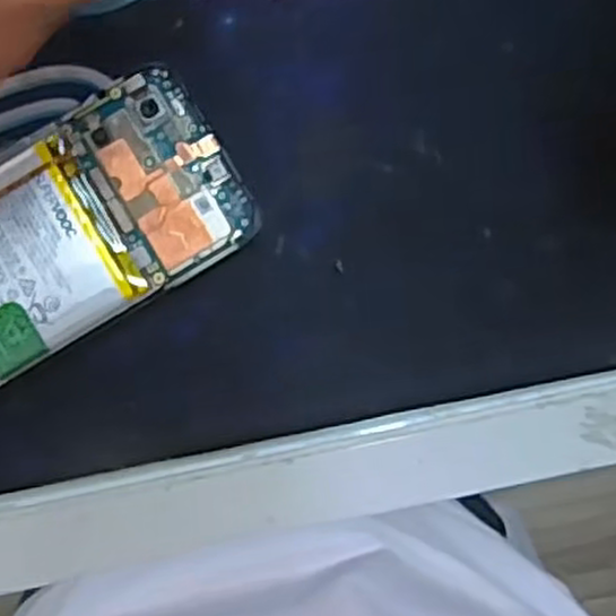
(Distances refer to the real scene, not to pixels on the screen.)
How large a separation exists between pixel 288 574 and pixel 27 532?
0.098 m

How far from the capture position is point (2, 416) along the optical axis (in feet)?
0.985

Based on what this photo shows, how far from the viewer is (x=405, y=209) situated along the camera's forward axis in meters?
0.318

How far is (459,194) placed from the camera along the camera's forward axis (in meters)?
0.320

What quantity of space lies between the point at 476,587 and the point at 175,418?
5.41 inches

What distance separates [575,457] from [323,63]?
0.550 feet

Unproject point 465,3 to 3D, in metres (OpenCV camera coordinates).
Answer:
(0.057, -0.112, 0.319)

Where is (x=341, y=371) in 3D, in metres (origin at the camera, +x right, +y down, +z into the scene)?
(0.011, 0.022, 0.315)

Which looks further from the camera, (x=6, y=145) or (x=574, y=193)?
(x=574, y=193)

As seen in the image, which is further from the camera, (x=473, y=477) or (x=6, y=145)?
(x=473, y=477)

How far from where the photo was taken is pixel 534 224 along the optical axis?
0.324m

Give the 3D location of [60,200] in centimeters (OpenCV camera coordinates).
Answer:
(-8.7, -3.7, 29.3)

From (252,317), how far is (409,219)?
67 millimetres

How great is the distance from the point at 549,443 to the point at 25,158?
21.2cm

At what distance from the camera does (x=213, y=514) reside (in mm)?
313

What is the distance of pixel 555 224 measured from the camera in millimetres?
324

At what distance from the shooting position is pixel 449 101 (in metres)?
0.319

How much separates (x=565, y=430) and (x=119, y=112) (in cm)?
19.6

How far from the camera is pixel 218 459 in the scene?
0.316m

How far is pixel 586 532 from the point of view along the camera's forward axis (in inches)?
57.72
